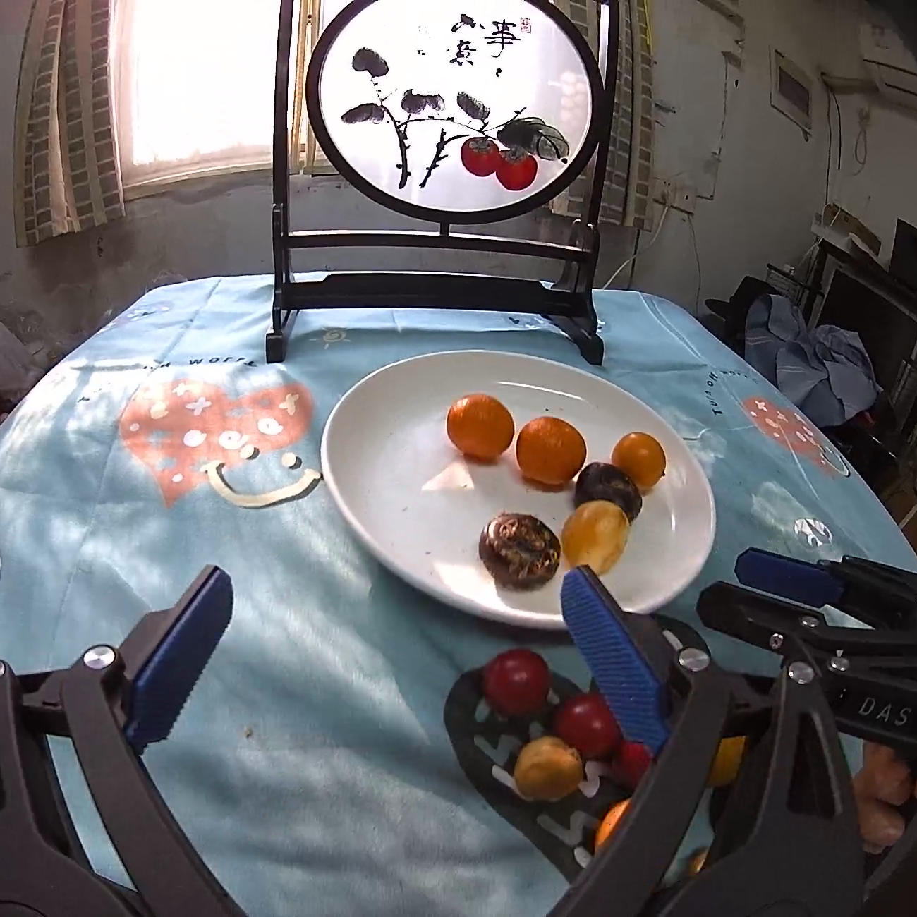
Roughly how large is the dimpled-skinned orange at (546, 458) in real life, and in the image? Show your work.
Real span ~ 4.2 cm
Edges: (538, 482), (561, 419)
Span in the image = sqrt((561 - 538)**2 + (482 - 419)**2) = 67 px
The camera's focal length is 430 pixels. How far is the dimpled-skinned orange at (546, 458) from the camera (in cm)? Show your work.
Depth = focal length * real span / span in the image = 430 * 4.2 / 67 = 27.0 cm
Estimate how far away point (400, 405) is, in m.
0.32
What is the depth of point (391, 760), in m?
0.14
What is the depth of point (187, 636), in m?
0.08
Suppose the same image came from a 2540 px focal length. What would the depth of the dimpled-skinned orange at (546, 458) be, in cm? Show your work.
Depth = focal length * real span / span in the image = 2540 * 4.2 / 67 = 159.2 cm
